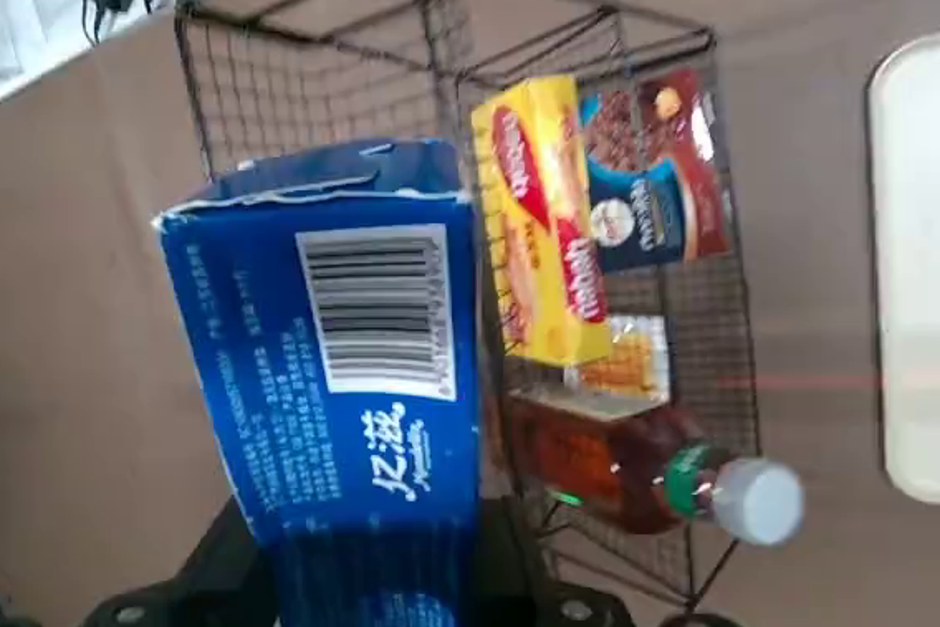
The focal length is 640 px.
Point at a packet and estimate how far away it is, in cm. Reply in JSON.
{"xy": [661, 215], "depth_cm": 54.9}
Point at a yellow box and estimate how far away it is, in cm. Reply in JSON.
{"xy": [528, 143], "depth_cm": 43.7}
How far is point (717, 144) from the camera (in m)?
0.57
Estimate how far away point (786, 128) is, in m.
0.54
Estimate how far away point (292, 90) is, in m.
0.77
